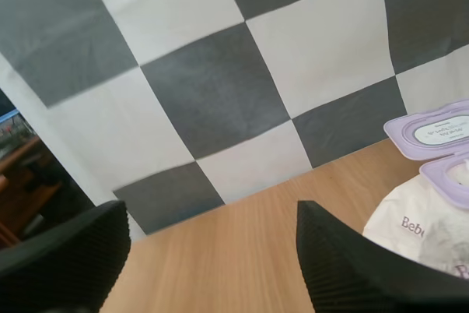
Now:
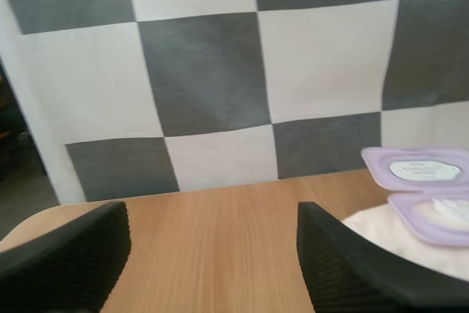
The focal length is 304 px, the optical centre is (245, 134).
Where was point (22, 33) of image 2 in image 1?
[47, 107]
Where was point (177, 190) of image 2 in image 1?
[223, 204]
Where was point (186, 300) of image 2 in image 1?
[256, 308]
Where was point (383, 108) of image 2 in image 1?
[396, 72]
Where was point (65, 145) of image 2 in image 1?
[113, 192]
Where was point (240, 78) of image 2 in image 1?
[248, 86]
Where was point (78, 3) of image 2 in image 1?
[85, 66]
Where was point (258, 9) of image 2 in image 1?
[245, 19]
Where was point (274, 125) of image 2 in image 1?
[293, 120]
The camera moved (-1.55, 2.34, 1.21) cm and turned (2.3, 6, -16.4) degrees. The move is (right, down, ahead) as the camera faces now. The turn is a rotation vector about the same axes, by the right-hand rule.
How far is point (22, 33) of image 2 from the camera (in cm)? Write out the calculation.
Match in image 1: (47, 107)
Lens distortion: small
Without the rotation = (47, 107) rotated by (-2.3, -6, 16.4) degrees = (16, 54)
Parallax in y = 54 − 33 = 21 px
Pixels from centre = 54 − 134 = -80 px
Depth = (focal length × move down − pixels from centre × move ahead) ÷ parallax = (304 × 2.34 − (-80) × 1.21) ÷ 21 = (711.36 − (-96.8)) ÷ 21 = 808.16 ÷ 21 = 38.5 cm
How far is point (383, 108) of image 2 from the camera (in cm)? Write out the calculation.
Match in image 1: (396, 72)
Lens distortion: small
Without the rotation = (396, 72) rotated by (-2.3, -6, 16.4) degrees = (367, 125)
Parallax in y = 125 − 108 = 17 px
Pixels from centre = 125 − 134 = -9 px
Depth = (focal length × move down − pixels from centre × move ahead) ÷ parallax = (304 × 2.34 − (-9) × 1.21) ÷ 17 = (711.36 − (-10.89)) ÷ 17 = 722.25 ÷ 17 = 42.5 cm
